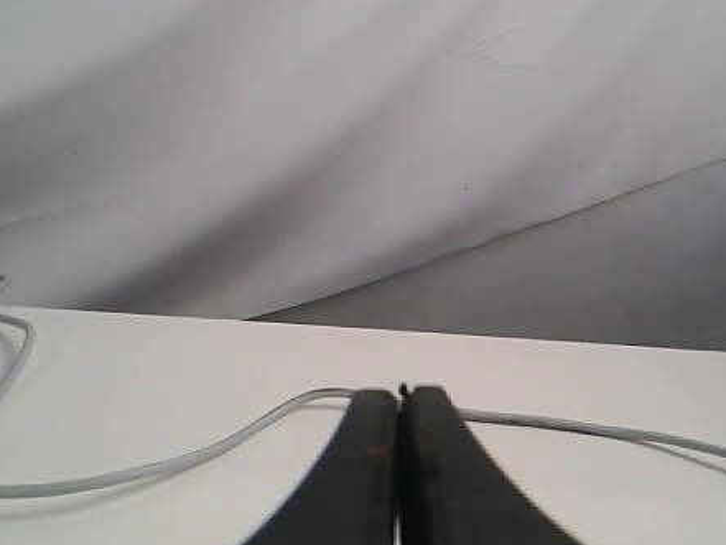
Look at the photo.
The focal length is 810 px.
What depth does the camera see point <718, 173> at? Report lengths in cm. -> 82.3 centimetres.
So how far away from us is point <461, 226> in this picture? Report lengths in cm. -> 82.5 centimetres.
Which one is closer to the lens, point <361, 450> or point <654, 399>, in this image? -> Point <361, 450>.
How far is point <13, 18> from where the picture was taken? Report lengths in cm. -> 67.5 centimetres.
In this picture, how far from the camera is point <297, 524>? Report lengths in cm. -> 7.9 centimetres.
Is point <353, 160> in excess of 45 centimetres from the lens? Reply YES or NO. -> YES.
